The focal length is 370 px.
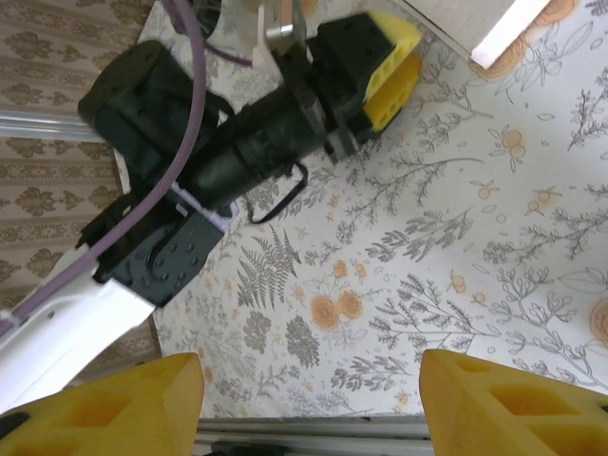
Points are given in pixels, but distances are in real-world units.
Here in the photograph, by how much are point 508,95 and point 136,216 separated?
0.268 metres

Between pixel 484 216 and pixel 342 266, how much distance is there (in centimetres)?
15.3

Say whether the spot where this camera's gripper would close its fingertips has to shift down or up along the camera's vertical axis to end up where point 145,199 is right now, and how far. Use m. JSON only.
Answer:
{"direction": "up", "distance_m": 0.053}

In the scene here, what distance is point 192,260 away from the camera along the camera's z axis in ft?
0.883

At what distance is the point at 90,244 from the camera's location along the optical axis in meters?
0.260

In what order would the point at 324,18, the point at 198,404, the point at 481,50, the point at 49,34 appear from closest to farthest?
the point at 198,404
the point at 481,50
the point at 324,18
the point at 49,34

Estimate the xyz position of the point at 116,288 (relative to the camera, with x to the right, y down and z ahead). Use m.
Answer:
(-0.125, 0.040, 0.242)

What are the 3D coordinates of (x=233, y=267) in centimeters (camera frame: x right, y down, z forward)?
(-10.7, 5.8, 53.9)

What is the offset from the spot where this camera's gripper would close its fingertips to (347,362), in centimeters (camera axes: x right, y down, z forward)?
(4.2, 10.9, 30.4)

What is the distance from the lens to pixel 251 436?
54.8 cm

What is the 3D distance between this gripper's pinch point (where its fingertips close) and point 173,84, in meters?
0.192

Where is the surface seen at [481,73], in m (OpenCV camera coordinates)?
(0.130, -0.115, 0.274)

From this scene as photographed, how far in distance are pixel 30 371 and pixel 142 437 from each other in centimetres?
23.2

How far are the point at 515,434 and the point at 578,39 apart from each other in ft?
0.886

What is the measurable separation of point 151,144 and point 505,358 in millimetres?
296

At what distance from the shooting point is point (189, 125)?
22.7 centimetres

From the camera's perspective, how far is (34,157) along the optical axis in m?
0.820

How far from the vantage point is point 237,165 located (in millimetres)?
265

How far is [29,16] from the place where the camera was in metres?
0.614

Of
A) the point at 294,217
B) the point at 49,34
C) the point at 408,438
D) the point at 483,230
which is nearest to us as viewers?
the point at 483,230

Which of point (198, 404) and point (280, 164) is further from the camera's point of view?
point (280, 164)

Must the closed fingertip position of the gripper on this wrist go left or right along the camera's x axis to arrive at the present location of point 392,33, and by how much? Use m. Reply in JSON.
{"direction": "right", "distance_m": 0.055}

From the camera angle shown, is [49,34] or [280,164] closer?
[280,164]

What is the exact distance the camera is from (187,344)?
0.674m

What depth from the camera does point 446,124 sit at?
0.973 feet

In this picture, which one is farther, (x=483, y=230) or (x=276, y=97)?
(x=483, y=230)

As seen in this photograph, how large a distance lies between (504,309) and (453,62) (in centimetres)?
19.4
